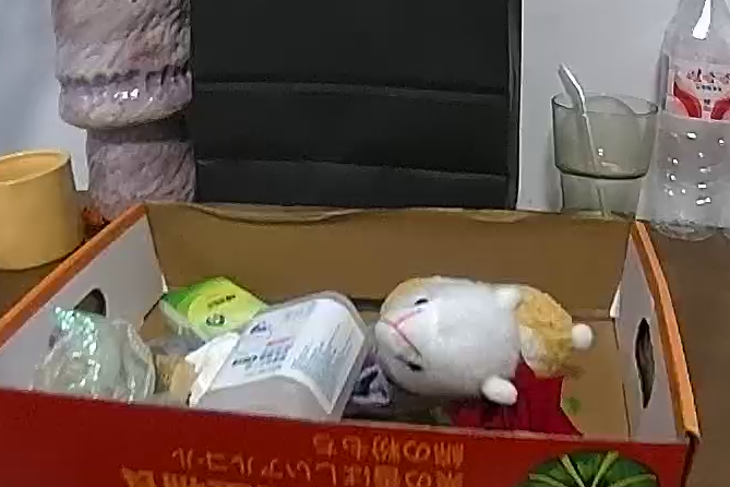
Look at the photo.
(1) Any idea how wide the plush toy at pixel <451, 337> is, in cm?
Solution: Approximately 5.0 cm.
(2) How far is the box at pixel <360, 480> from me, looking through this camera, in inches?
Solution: Approximately 12.8 in.
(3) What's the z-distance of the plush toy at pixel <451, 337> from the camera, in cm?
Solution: Approximately 34.3 cm.
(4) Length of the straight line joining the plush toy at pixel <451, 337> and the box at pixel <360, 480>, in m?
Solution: Approximately 0.071 m.
